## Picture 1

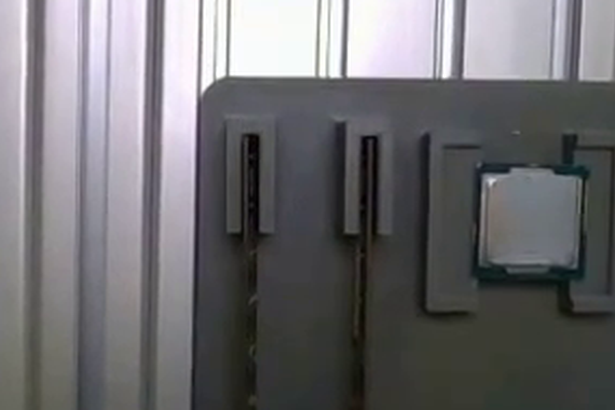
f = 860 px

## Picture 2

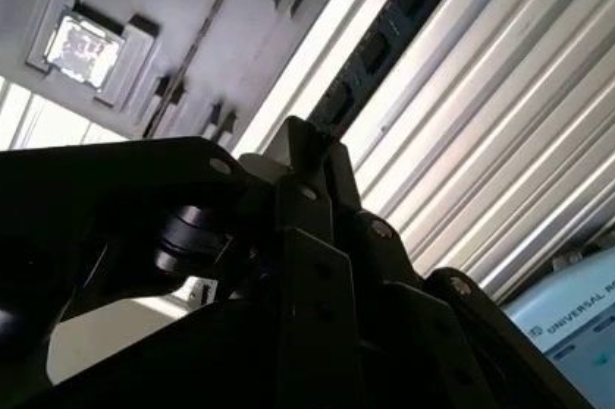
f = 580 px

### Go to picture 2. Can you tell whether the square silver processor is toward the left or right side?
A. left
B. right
A

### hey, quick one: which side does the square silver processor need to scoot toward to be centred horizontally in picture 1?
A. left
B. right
A

